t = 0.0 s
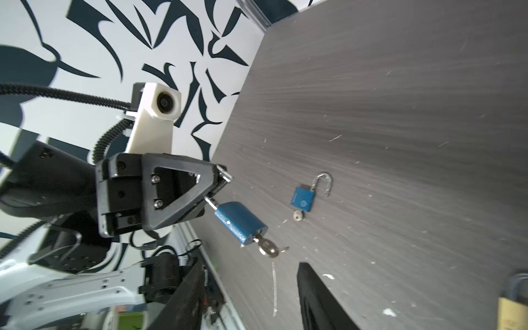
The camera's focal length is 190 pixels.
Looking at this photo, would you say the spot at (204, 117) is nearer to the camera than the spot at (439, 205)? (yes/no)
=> No.
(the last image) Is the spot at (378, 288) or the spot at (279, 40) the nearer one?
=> The spot at (378, 288).
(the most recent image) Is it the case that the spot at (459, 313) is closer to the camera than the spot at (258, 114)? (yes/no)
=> Yes.
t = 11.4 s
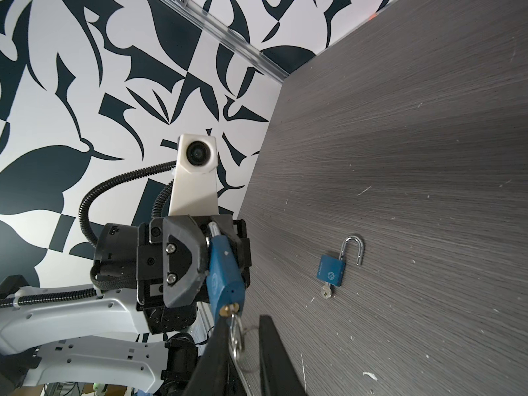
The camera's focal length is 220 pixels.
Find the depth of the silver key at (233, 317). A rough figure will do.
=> ~105 mm.
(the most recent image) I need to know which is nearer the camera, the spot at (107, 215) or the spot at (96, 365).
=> The spot at (96, 365).
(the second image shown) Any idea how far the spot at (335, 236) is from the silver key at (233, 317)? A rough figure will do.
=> ~284 mm.
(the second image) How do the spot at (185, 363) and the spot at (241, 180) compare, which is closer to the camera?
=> The spot at (185, 363).
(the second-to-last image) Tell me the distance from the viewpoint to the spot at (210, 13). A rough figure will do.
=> ~622 mm.
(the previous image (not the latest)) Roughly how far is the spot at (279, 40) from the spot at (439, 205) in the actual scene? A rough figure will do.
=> ~578 mm.
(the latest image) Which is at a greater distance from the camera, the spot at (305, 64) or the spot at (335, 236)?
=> The spot at (305, 64).
